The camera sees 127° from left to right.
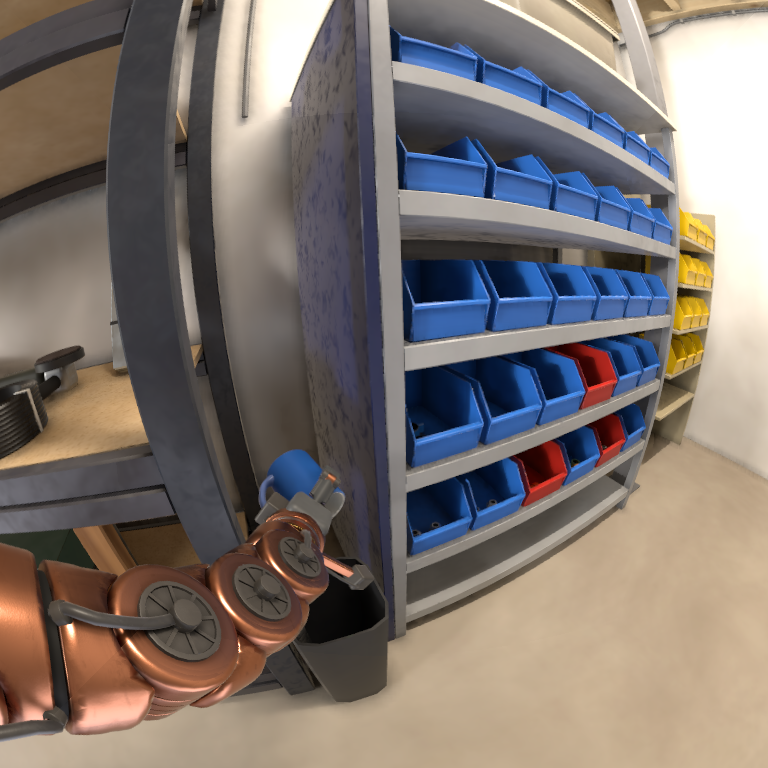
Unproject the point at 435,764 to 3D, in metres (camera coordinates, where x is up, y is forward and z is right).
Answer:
(-0.768, 0.386, 0.104)

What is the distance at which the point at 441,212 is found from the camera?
0.422 m

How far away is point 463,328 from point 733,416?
5.955ft

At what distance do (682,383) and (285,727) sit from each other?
210.1 cm

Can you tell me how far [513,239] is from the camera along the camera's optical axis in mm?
848

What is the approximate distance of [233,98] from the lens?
0.651 meters

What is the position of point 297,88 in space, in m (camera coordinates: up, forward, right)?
(0.723, 0.611, -0.212)

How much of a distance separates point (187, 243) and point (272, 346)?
37.6 centimetres

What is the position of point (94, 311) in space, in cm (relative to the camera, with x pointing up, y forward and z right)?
(19.6, 69.2, -78.3)

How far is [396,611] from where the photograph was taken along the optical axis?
2.177 feet

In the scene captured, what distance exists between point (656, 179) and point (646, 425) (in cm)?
77.6

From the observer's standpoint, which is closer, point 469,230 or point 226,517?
point 226,517

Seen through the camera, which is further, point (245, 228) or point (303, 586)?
point (245, 228)

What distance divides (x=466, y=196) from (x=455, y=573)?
85.4 cm

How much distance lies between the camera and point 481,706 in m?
0.510

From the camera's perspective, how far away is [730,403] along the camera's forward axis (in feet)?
3.752

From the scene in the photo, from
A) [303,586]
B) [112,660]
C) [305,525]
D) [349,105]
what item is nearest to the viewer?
[112,660]

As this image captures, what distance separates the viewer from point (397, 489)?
1.764 feet

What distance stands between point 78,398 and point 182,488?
1.303 ft

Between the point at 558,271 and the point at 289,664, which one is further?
the point at 558,271

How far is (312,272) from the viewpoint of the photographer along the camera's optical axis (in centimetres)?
69.0

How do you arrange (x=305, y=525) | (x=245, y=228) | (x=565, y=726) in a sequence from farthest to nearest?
(x=245, y=228) → (x=565, y=726) → (x=305, y=525)

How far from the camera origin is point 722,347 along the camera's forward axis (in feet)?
3.798
